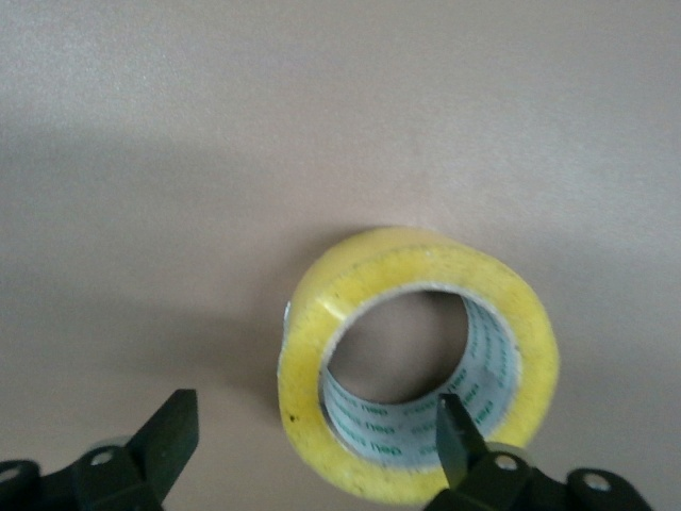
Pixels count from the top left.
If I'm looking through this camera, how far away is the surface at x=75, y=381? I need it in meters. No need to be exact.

~0.19 meters

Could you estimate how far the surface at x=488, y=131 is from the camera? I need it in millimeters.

~184 millimeters

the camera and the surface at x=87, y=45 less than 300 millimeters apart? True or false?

true

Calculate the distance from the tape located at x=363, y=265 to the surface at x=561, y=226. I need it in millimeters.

~115 millimeters

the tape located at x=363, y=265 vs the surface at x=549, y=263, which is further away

the surface at x=549, y=263

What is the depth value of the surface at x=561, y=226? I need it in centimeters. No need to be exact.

~20 centimeters

